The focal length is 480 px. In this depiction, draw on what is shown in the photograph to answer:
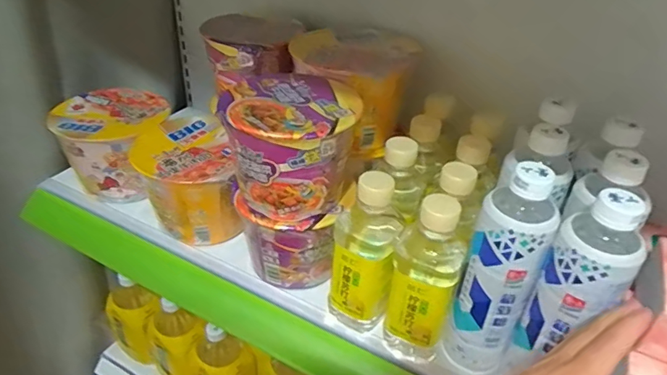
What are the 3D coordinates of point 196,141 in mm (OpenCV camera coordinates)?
(-169, -57, 591)

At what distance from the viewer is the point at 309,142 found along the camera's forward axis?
40.8 centimetres

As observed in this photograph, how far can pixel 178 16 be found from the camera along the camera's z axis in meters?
0.797

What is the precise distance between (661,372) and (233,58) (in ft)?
1.693

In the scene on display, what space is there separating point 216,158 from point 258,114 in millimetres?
152

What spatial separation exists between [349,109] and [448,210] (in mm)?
133

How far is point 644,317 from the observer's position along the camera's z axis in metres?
0.305

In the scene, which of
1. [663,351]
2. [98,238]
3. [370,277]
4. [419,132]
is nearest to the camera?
[663,351]

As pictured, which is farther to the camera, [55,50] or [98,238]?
[55,50]

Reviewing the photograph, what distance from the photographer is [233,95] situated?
17.83 inches

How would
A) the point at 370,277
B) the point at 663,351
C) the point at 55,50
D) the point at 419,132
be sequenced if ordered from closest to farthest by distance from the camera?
the point at 663,351 < the point at 370,277 < the point at 419,132 < the point at 55,50

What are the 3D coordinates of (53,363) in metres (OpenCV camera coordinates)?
(-0.461, 0.291, 0.788)

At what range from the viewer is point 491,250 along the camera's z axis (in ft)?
1.253

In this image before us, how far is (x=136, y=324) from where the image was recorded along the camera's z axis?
0.822 metres

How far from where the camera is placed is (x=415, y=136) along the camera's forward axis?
0.513 m

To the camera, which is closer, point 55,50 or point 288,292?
point 288,292

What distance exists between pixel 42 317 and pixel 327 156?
61.9 centimetres

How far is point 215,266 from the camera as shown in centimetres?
55.7

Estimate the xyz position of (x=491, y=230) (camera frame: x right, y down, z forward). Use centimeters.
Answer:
(12.4, 3.4, 37.5)

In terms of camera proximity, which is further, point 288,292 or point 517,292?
point 288,292

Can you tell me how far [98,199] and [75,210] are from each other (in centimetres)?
3.5

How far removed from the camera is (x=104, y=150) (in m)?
0.589

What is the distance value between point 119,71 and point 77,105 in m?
0.215
